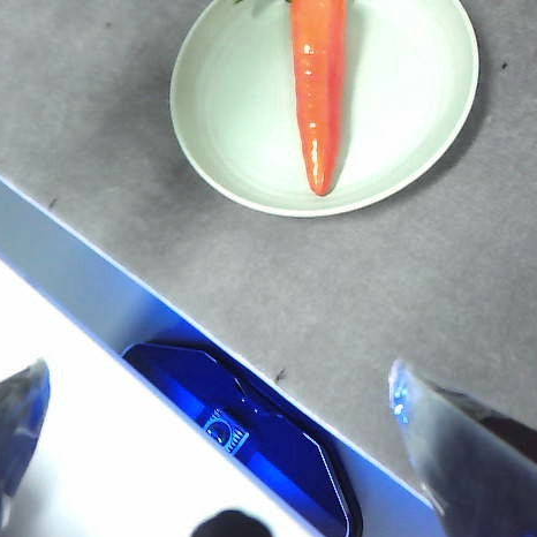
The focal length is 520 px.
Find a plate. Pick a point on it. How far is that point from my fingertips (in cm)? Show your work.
Where the fingertips would meet: pixel (223, 375), depth ≈ 13.4 cm
Plate: pixel (413, 48), depth ≈ 35.2 cm
Forward = object depth - fingertip depth = 35.2 - 13.4 = 21.8 cm
Right of the fingertips ≈ 12.8 cm
Down from the fingertips ≈ -17.9 cm
Distance = √(forward² + right² + down²) = √(21.8² + 12.8² + (-17.9)²) = 31.0 cm
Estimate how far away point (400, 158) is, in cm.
33.3
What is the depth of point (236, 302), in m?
0.345
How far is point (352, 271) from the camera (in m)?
0.330
